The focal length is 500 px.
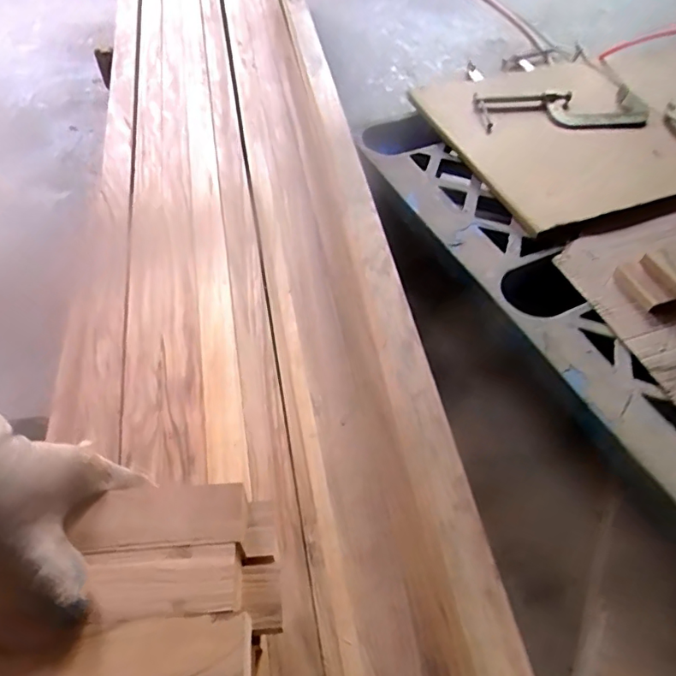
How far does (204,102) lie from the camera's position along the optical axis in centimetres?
90.1

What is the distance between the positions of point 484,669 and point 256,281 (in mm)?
490

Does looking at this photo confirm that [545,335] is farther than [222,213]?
No

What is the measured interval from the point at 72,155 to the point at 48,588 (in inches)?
41.90

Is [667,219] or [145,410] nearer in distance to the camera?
[145,410]

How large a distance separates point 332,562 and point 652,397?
18.09 inches

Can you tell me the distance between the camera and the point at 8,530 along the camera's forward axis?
31.7 centimetres

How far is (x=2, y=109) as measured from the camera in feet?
3.988

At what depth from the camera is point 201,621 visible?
323 mm

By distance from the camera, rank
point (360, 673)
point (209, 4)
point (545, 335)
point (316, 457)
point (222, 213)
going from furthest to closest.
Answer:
point (209, 4) → point (222, 213) → point (545, 335) → point (316, 457) → point (360, 673)

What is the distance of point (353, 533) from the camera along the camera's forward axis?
0.477 m

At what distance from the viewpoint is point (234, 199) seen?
770mm

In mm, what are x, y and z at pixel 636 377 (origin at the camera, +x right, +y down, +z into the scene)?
(391, 52, 652)

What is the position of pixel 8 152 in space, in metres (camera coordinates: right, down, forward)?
(-0.730, -0.410, 1.100)

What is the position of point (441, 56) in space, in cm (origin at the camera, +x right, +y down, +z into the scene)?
(27.3, -74.3, 131.4)

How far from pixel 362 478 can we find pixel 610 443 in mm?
334

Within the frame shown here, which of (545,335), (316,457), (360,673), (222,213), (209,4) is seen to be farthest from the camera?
(209,4)

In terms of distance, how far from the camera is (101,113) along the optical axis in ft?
4.044

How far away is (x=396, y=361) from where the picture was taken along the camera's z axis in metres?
0.564

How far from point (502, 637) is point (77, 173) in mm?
1143

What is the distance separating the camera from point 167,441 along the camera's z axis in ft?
1.746

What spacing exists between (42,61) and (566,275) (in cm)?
142.7

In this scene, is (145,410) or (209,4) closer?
(145,410)
